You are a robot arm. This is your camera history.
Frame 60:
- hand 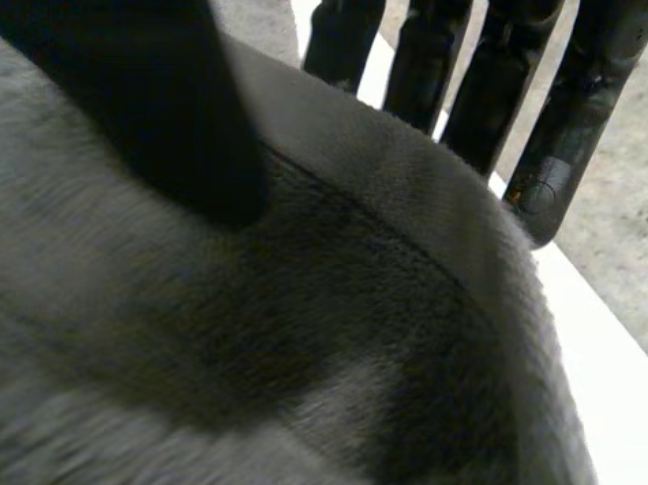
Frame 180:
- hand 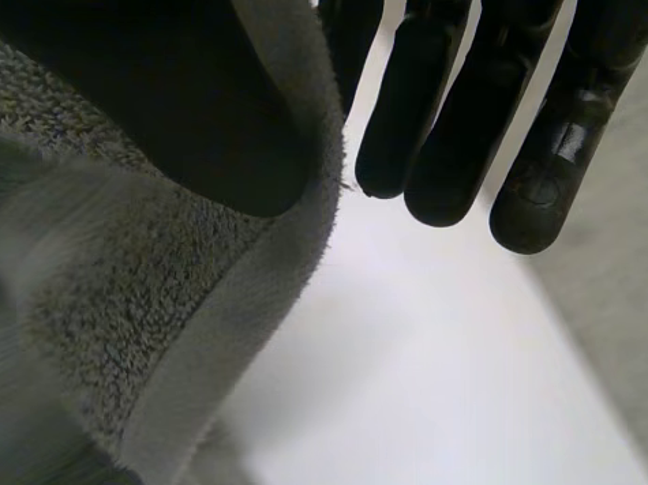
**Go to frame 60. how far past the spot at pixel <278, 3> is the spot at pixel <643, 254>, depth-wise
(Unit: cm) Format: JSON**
{"value_cm": 16.2}

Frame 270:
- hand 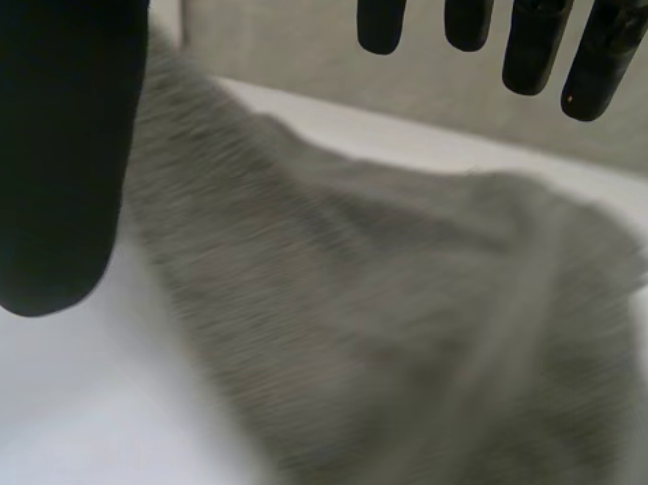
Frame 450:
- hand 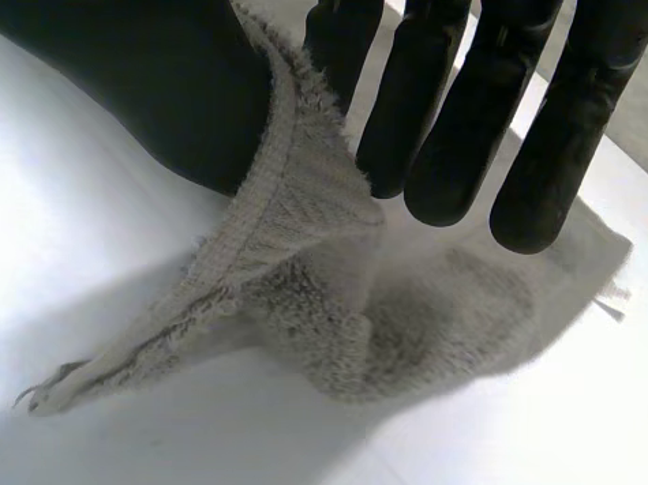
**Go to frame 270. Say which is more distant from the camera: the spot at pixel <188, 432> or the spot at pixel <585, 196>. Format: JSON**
{"value": "spot at pixel <585, 196>"}

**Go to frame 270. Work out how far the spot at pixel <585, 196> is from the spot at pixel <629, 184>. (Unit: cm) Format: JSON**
{"value_cm": 7.1}

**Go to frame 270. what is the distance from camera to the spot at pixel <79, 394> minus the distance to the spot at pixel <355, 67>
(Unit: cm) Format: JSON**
{"value_cm": -44.4}

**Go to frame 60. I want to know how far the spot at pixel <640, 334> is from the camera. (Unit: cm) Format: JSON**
{"value_cm": 46.1}

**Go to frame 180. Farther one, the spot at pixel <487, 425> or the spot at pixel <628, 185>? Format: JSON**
{"value": "spot at pixel <628, 185>"}

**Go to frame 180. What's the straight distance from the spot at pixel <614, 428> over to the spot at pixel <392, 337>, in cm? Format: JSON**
{"value_cm": 29.9}

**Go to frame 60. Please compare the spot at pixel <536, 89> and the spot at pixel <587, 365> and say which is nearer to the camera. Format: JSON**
{"value": "spot at pixel <587, 365>"}

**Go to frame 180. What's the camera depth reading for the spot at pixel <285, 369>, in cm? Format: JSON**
{"value_cm": 37.5}

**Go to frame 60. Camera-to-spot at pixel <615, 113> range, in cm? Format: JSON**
{"value_cm": 45.7}

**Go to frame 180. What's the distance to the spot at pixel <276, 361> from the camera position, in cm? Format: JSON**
{"value_cm": 37.5}

